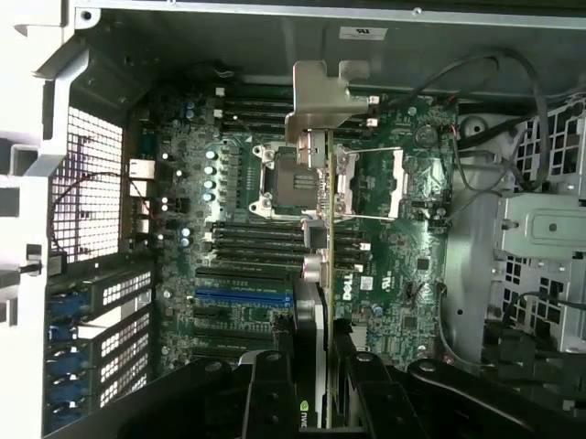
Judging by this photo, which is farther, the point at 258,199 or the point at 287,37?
the point at 258,199

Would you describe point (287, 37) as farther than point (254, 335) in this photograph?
No

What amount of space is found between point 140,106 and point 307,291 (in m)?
0.270

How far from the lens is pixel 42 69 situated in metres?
0.213

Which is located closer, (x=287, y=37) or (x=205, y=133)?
(x=287, y=37)

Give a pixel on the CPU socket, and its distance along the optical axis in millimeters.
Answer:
(279, 177), 351 millimeters

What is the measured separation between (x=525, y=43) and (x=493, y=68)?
45 mm

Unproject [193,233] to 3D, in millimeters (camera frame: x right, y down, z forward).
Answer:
(-98, 10, 360)

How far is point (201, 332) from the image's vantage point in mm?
363

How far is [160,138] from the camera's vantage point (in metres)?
0.357

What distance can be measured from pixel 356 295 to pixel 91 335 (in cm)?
23.1

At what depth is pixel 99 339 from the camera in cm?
26.7

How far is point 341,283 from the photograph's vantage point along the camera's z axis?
0.356 metres

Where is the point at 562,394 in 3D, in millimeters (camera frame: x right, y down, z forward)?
(207, 131, 273)

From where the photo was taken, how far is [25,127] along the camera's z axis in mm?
379

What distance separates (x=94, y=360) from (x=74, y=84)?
0.193m

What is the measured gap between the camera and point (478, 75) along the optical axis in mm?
289

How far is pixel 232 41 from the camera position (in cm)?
25.9
